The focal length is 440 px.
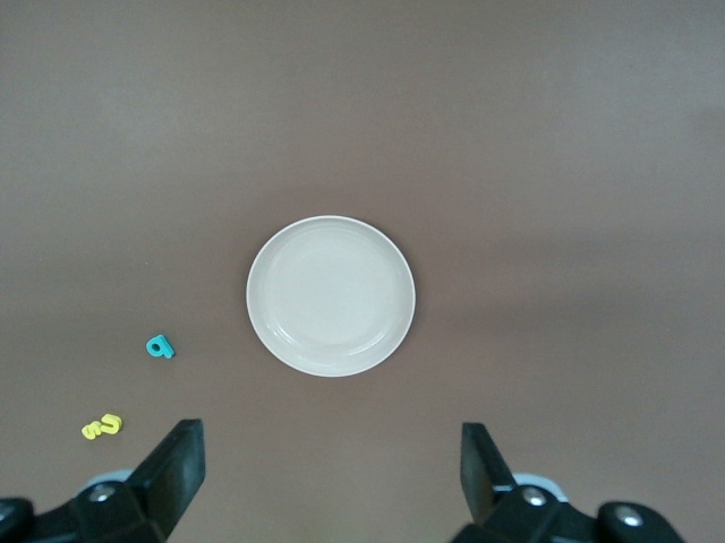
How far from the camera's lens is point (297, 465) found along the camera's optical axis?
1.982 ft

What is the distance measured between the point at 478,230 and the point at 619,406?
11.99 inches

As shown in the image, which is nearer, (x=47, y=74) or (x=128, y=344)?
(x=47, y=74)

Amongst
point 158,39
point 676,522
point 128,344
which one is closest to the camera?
point 158,39

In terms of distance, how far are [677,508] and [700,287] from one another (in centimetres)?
31.6

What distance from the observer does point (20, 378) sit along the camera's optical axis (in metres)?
0.580

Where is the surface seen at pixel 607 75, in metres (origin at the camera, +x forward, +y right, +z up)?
(0.472, 0.264, 0.216)

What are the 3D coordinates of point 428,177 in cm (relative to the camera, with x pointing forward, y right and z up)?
(50.3, 7.3, 11.1)

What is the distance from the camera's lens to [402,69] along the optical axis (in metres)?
0.476

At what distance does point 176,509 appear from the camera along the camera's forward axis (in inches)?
5.00

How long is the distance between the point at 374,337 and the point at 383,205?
163mm

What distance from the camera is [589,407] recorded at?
570 mm

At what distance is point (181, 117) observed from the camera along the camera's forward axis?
1.617 ft

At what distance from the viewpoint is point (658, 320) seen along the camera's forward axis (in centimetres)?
54.0

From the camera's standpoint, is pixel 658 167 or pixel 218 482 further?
pixel 218 482

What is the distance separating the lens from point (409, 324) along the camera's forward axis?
524mm

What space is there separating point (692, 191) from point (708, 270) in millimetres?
101

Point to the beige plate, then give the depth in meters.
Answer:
(332, 295), 0.536 meters
